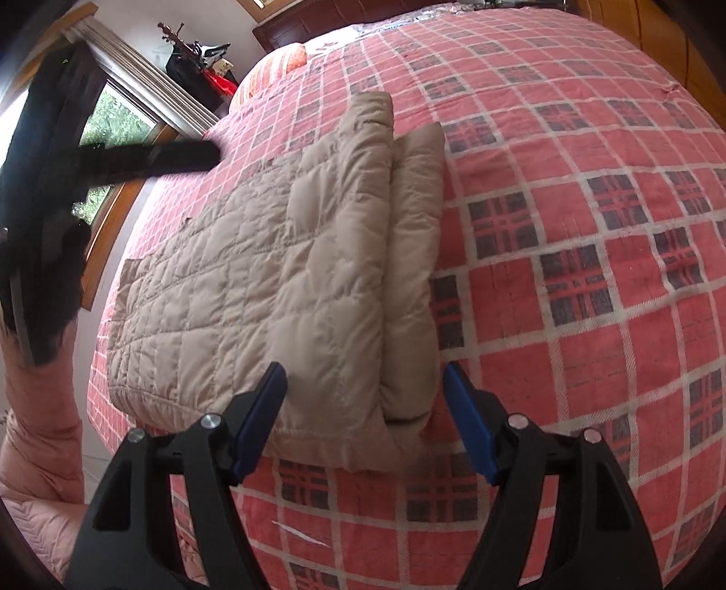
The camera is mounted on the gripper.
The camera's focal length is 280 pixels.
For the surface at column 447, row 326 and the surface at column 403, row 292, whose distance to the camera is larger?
The surface at column 447, row 326.
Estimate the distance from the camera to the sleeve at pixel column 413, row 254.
131 millimeters.
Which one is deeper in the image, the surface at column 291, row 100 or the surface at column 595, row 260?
The surface at column 291, row 100.
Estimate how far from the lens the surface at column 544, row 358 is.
127 millimeters.
